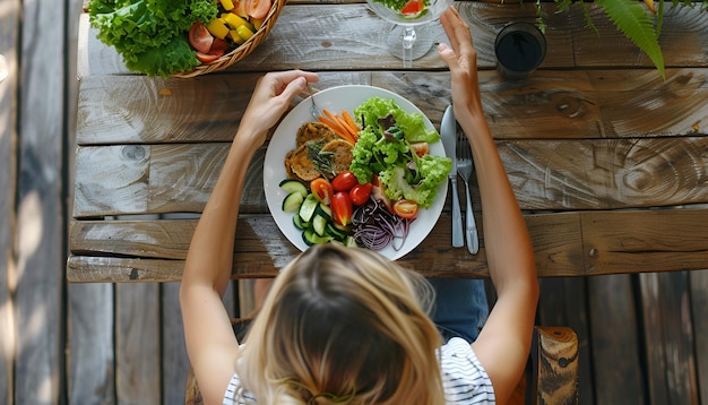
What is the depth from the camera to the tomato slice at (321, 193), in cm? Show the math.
Edges: (321, 177), (321, 202)
Real size parallel to the image plane ≈ 5.4 cm
Size in pixels = 202 - 177 = 25 px
Focal length ≈ 660 px
Depth = focal length * real size / size in pixels = 660 * 5.4 / 25 = 142.6 cm
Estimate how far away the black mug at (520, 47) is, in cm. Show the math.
Edges: (520, 21), (520, 79)
Real size parallel to the image plane ≈ 13.3 cm
Size in pixels = 79 - 21 = 58 px
Depth = focal length * real size / size in pixels = 660 * 13.3 / 58 = 151.3 cm
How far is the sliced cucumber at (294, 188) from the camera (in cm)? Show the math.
Edges: (279, 185), (308, 191)
Real size parallel to the image plane ≈ 6.5 cm
Size in pixels = sqrt((308 - 279)^2 + (191 - 185)^2) = 30 px
Depth = focal length * real size / size in pixels = 660 * 6.5 / 30 = 143.0 cm
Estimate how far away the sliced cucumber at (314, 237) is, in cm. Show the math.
Edges: (302, 232), (330, 241)
Real size parallel to the image plane ≈ 6.4 cm
Size in pixels = sqrt((330 - 302)^2 + (241 - 232)^2) = 29 px
Depth = focal length * real size / size in pixels = 660 * 6.4 / 29 = 145.7 cm
